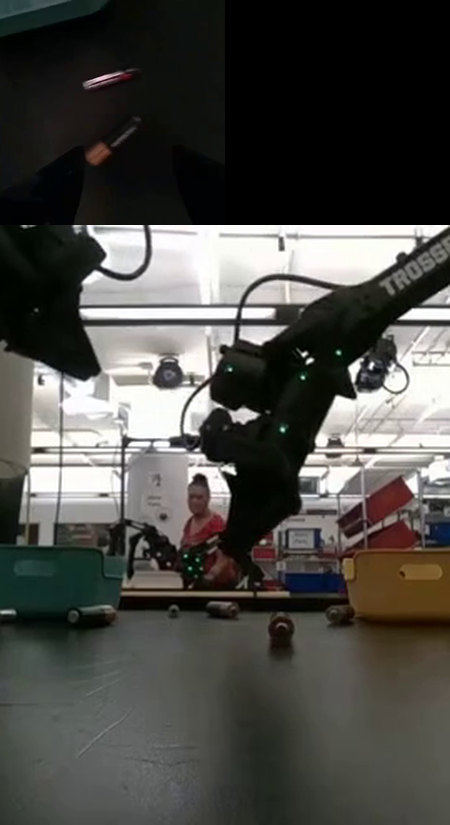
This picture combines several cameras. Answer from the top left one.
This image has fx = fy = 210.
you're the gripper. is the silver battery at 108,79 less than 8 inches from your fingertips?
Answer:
Yes.
